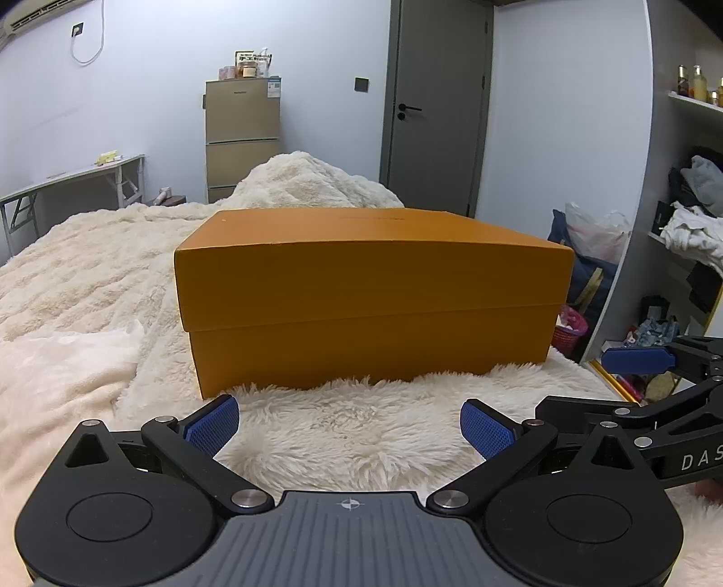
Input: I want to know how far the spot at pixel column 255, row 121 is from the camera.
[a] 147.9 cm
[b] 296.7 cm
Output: a
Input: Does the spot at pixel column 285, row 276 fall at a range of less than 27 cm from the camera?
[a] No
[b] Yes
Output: b
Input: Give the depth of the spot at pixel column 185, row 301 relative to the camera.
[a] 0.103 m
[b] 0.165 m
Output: b
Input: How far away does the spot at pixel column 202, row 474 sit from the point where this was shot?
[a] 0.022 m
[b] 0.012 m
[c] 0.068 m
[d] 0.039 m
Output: c
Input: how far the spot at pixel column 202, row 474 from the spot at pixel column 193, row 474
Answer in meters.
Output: 0.002 m
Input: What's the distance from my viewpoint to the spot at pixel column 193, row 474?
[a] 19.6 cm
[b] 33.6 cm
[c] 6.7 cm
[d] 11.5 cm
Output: c
